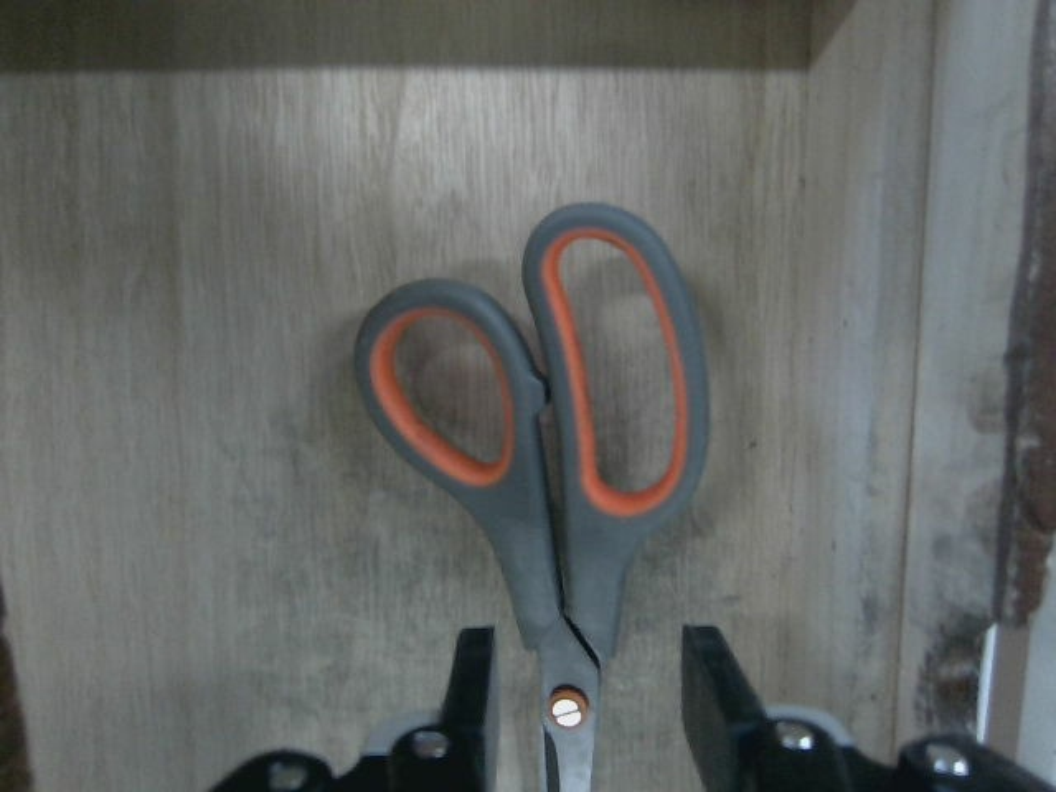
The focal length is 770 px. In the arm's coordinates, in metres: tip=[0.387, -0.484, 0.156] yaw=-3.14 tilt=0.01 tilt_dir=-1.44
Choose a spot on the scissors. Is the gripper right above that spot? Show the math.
Scissors: at (566, 611)
Spot straight below the gripper: (579, 608)
Gap right in the picture ≈ -0.003 m
Gap up in the picture ≈ -0.001 m
Picture right, in the arm's axes = (cos(yaw), sin(yaw)) = (cos(-3.14), sin(-3.14)) = (-1.000, -0.002)
Picture up, in the arm's axes = (-sin(yaw), cos(yaw)) = (0.002, -1.000)
Move = gap right · picture right + gap up · picture up = -0.003 · (-1.000, -0.002) + (-0.001) · (0.002, -1.000) = (0.003, 0.001) m
New position = tip + move = (0.387, -0.484) + (0.003, 0.001) = (0.390, -0.483) m
Distance to move = √(0.003² + 0.001²) = 0.003 m
Lined up (within 0.02 m)? 0.003 < 0.02, so yes
